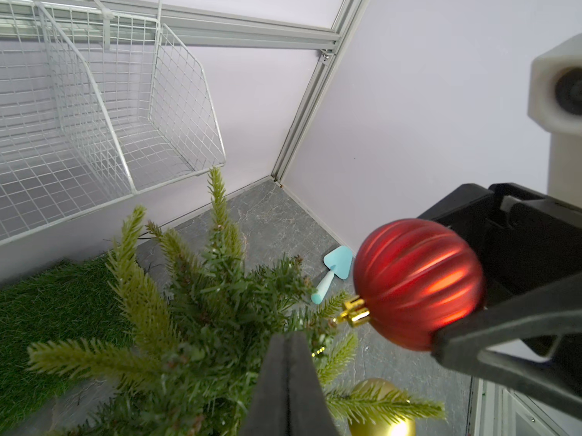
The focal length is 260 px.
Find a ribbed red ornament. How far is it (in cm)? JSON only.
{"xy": [418, 271], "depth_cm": 10.1}
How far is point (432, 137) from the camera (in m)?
0.561
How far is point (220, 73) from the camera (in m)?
0.444
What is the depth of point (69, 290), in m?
0.392
